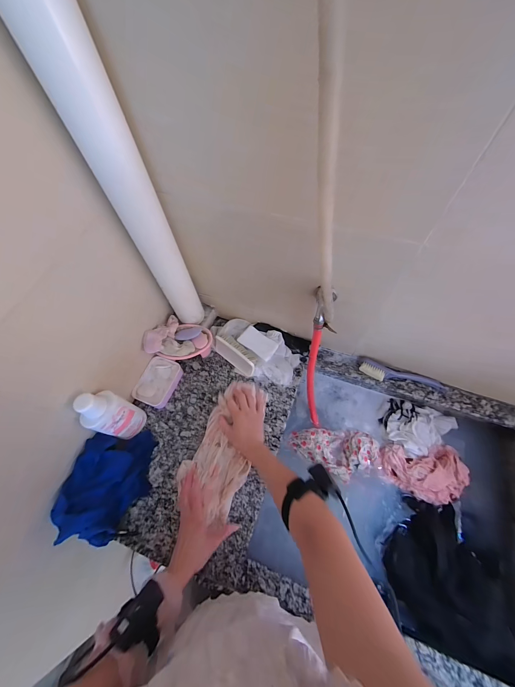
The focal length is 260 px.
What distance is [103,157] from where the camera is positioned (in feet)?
1.229

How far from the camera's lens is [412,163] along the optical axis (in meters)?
0.348

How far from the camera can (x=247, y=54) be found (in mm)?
366

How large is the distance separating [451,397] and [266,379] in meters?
0.485

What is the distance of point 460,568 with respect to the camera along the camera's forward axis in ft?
1.891

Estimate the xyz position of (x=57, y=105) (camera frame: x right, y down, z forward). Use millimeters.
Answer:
(-241, -286, 315)

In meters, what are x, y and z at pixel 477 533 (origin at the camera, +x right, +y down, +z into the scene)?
(0.553, 0.478, 0.660)

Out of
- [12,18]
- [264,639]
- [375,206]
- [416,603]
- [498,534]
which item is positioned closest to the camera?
[12,18]

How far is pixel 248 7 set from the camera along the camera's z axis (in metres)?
0.338

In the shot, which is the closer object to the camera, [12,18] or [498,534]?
[12,18]

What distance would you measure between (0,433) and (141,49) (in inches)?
23.41

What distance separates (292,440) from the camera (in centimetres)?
75.5

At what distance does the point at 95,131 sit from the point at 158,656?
74.3 cm

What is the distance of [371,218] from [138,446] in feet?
2.263

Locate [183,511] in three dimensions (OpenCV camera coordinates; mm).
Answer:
(-154, 350, 546)

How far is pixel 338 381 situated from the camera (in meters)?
0.832

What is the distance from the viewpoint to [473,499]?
0.723 m

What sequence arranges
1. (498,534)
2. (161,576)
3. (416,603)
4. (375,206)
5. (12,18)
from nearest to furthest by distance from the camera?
(12,18), (375,206), (161,576), (416,603), (498,534)

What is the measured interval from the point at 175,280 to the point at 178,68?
357 mm

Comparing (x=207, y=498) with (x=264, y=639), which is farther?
(x=207, y=498)

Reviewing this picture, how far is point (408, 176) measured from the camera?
13.95 inches

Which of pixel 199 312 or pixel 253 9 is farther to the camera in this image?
pixel 199 312

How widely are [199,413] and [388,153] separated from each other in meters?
0.643
